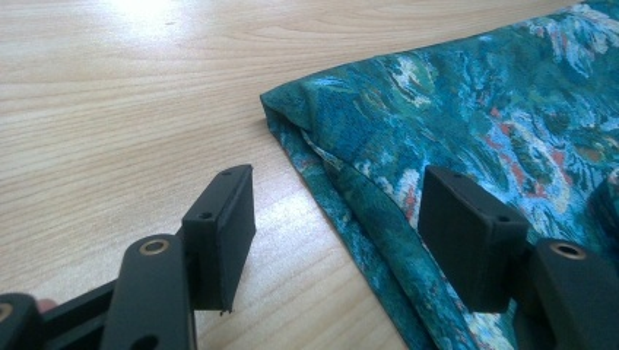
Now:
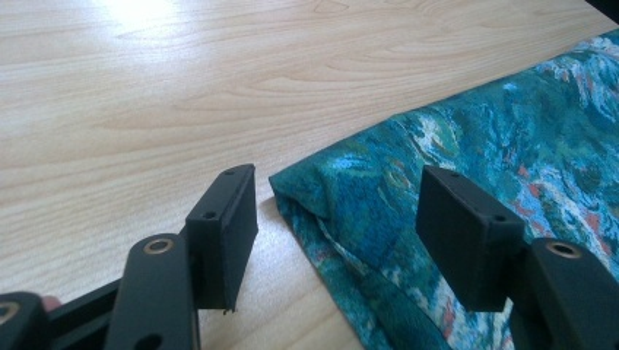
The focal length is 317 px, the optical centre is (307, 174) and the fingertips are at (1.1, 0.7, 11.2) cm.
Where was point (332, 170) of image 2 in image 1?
[314, 85]
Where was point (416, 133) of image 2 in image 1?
[395, 71]
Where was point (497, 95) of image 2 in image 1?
[472, 44]
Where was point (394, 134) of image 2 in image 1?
[374, 68]
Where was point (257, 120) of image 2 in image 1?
[252, 59]
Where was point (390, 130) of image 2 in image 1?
[370, 64]
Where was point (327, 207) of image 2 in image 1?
[310, 119]
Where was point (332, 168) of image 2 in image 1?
[314, 84]
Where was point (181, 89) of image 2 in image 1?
[185, 31]
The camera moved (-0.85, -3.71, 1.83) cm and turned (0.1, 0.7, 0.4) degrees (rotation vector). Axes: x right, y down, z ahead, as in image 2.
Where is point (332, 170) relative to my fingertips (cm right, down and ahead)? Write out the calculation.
Match in image 1: (314, 85)
Lens distortion: small
Without the rotation = (314, 85) rotated by (-0.1, -0.7, -0.4) degrees = (310, 86)
Shift in y = 86 - 170 = -84 px
Pixels from centre = 86 - 174 = -88 px
Depth = (focal length * move down - pixels from centre * move ahead) / shift = (317 * (-3.71) - (-88) * 1.83) / (-84) = (-1176.07 - (-161.04)) / (-84) = -1015.03 / (-84) = 12.1 cm
Right of the camera = (x - centre x) * depth / focal length = (332 - 307) * 12.1 / 317 = 1.0 cm
Down from the camera = (y - centre y) * depth / focal length = (170 - 174) * 12.1 / 317 = -0.2 cm
Offset = (right, down, depth) - fingertips = (1.0, -0.2, 12.1) - (1.1, 0.7, 11.2) = (-0.1, -0.9, 0.9) cm
Between the fingers? maybe
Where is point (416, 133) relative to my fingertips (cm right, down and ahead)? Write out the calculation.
Match in image 1: (395, 71)
Lens distortion: small
Without the rotation = (395, 71) rotated by (-0.1, -0.7, -0.4) degrees = (390, 71)
Shift in y = 71 - 133 = -62 px
Pixels from centre = 71 - 174 = -103 px
Depth = (focal length * move down - pixels from centre * move ahead) / shift = (317 * (-3.71) - (-103) * 1.83) / (-62) = (-1176.07 - (-188.49)) / (-62) = -987.58 / (-62) = 15.9 cm
Right of the camera = (x - centre x) * depth / focal length = (416 - 307) * 15.9 / 317 = 5.5 cm
Down from the camera = (y - centre y) * depth / focal length = (133 - 174) * 15.9 / 317 = -2.1 cm
Offset = (right, down, depth) - fingertips = (5.5, -2.1, 15.9) - (1.1, 0.7, 11.2) = (4.4, -2.8, 4.7) cm
Between the fingers? no
